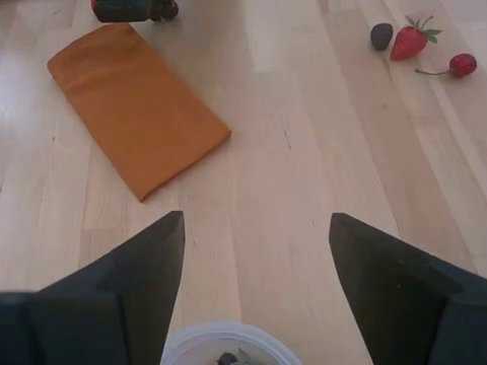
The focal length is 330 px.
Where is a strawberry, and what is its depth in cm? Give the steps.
Position in the image: (414, 35)
Edge pixels: (404, 26), (420, 51)
Apparent span = sqrt((420 - 404)^2 + (51 - 26)^2) = 30 px
True span ≈ 3.1 cm
Depth = focal length * true span / apparent span = 330 * 3.1 / 30 = 34.1 cm
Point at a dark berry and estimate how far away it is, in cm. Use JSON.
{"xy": [383, 29], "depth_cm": 36.1}
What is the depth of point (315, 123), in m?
0.34
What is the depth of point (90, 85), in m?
0.38
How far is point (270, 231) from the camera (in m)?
0.29
